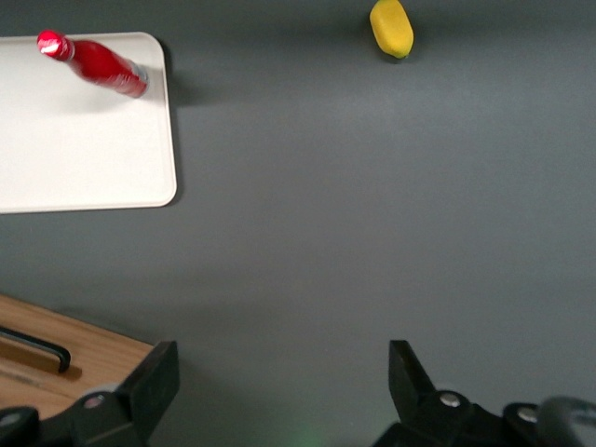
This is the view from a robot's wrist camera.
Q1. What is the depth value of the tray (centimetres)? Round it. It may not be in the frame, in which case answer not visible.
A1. 57

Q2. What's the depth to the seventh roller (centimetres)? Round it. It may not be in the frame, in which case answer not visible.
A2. not visible

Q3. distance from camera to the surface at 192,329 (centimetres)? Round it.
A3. 63

